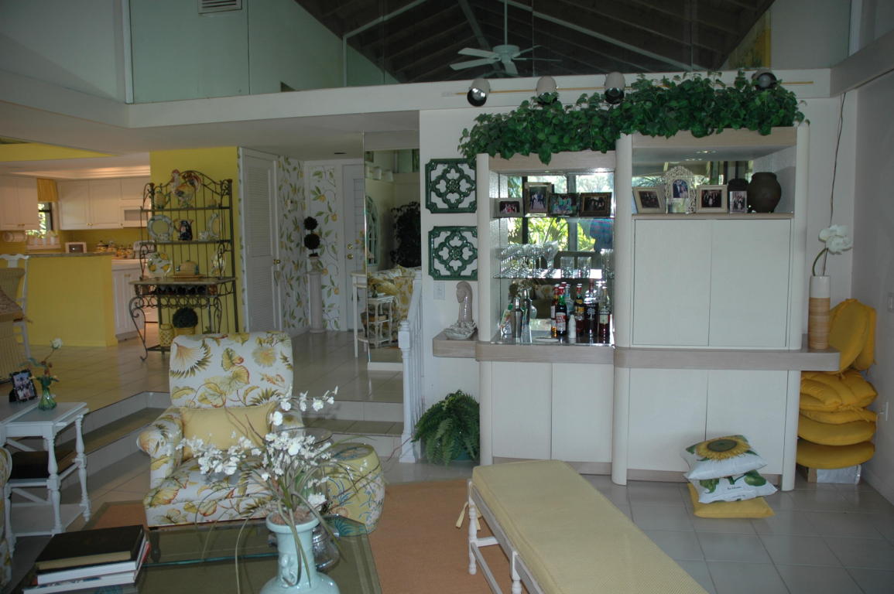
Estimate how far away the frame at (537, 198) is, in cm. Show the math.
Edges: (536, 181), (536, 215)
True size ≈ 21.5 cm
Size in the image = 215 − 181 = 34 px
Focal length ≈ 670 px
Distance = focal length × true size ÷ size in the image = 670 × 21.5 ÷ 34 = 423.7 cm
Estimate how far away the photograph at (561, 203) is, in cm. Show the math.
Edges: (549, 205), (578, 205)
True size ≈ 18.5 cm
Size in the image = 578 − 549 = 29 px
Distance = focal length × true size ÷ size in the image = 670 × 18.5 ÷ 29 = 427.4 cm
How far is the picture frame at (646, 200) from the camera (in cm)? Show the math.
Edges: (633, 200), (663, 200)
True size ≈ 17.8 cm
Size in the image = 663 − 633 = 30 px
Distance = focal length × true size ÷ size in the image = 670 × 17.8 ÷ 30 = 397.5 cm
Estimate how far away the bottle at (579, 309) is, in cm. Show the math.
Edges: (579, 283), (579, 342)
True size ≈ 38.4 cm
Size in the image = 342 − 283 = 59 px
Distance = focal length × true size ÷ size in the image = 670 × 38.4 ÷ 59 = 436.1 cm
